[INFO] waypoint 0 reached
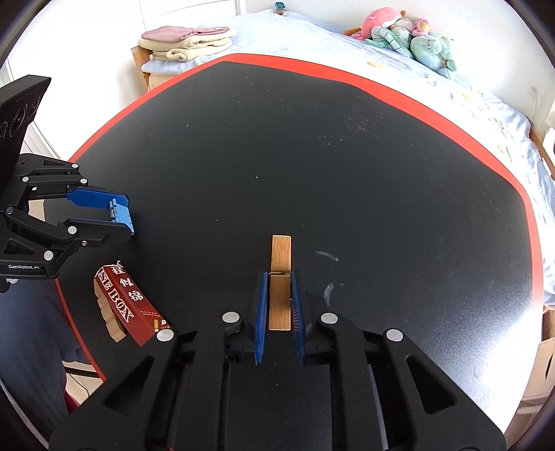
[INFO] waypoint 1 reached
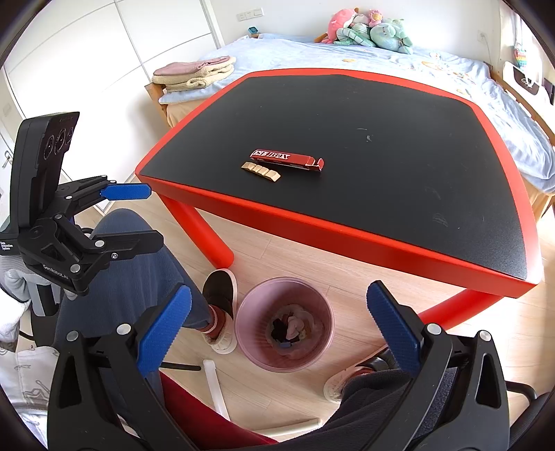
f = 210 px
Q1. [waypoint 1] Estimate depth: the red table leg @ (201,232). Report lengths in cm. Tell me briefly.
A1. It's about 57.2cm away.

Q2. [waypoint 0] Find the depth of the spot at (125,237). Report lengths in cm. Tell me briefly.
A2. It's 13.2cm away.

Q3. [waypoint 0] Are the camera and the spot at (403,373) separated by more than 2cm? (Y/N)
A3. Y.

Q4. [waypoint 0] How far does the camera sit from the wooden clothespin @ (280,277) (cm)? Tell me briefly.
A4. Roughly 11.9cm from the viewpoint.

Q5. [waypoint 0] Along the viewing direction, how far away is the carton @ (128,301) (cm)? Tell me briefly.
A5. It's about 10.7cm away.

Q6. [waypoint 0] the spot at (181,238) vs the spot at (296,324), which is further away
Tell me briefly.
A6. That would be the spot at (181,238).

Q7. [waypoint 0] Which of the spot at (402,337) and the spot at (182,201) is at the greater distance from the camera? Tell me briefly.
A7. The spot at (182,201) is deeper.

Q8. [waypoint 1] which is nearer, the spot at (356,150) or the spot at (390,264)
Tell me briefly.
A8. Pretty sure it's the spot at (390,264).

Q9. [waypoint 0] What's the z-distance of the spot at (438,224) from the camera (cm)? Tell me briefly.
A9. Roughly 14.8cm.

